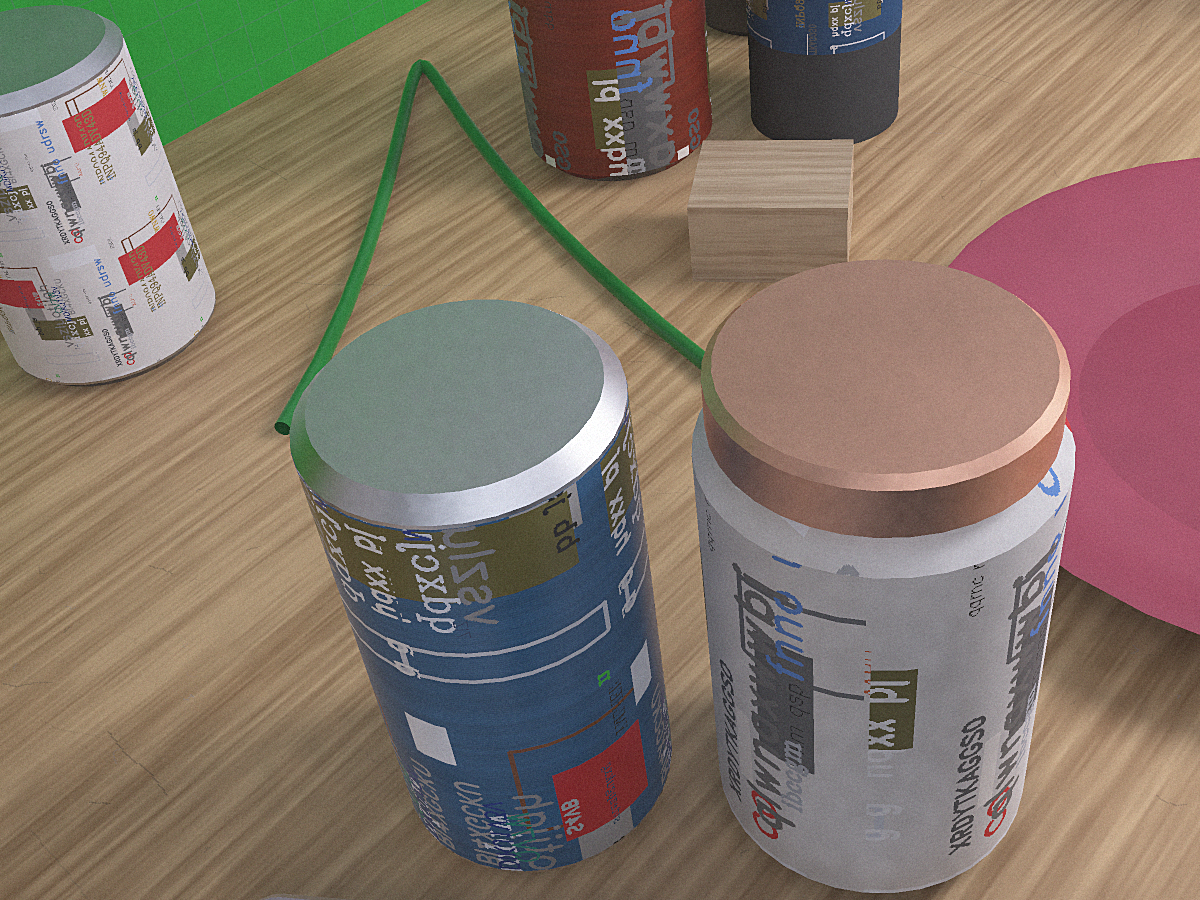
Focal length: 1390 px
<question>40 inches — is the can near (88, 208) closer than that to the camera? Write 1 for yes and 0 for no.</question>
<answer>1</answer>
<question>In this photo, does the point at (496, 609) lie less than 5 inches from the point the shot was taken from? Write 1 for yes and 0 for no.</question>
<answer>0</answer>
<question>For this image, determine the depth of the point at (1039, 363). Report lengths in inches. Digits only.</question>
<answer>9.6</answer>
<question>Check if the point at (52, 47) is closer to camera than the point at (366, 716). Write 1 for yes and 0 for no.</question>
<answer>0</answer>
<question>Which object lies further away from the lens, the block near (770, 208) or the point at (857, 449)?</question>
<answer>block near (770, 208)</answer>
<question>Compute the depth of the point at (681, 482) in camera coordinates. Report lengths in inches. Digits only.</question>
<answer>16.4</answer>
